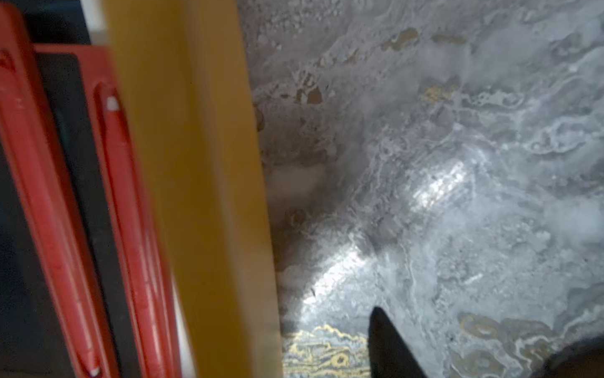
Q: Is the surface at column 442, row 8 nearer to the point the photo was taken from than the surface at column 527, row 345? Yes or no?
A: Yes.
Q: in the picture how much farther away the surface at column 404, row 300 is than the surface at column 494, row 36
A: Around 36 millimeters.
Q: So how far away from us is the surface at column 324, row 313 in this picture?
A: Around 126 millimeters.
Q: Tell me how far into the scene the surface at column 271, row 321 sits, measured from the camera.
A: Around 107 millimeters.
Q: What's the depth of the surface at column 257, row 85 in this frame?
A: Around 97 millimeters.
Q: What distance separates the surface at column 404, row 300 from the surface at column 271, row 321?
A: Around 55 millimeters.
